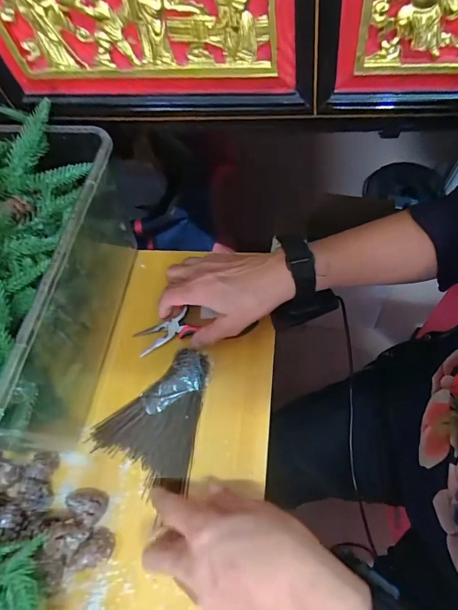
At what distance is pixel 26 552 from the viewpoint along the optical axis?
10.90 inches

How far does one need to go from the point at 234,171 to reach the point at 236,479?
28.24 inches

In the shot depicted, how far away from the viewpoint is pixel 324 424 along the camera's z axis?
1.490ft

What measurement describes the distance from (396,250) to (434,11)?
0.18m

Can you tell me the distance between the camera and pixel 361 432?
0.45m

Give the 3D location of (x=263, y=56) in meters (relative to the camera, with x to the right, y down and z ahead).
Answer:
(0.034, -0.202, 0.316)

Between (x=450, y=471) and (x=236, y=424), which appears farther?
(x=236, y=424)

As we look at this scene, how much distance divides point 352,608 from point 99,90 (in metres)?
0.45

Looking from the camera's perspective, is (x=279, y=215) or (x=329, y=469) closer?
(x=329, y=469)

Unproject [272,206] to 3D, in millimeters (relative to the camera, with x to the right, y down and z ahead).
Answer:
(126, -241, 941)

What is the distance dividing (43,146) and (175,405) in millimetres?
265

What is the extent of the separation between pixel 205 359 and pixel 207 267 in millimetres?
95

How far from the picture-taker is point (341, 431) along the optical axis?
0.44 m

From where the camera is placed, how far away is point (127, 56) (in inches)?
13.48

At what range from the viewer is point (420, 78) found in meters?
0.30

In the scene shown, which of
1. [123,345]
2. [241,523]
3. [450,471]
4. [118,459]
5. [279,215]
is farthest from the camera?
[279,215]

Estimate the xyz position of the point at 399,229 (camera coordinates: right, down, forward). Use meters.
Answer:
(0.164, -0.068, 0.326)

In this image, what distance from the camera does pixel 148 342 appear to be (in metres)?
0.41

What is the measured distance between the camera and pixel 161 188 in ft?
2.41

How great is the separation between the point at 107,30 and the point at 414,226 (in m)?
0.30

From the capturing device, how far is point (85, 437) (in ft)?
1.23

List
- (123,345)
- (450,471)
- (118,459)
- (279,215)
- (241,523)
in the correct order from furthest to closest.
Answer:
(279,215), (123,345), (118,459), (450,471), (241,523)
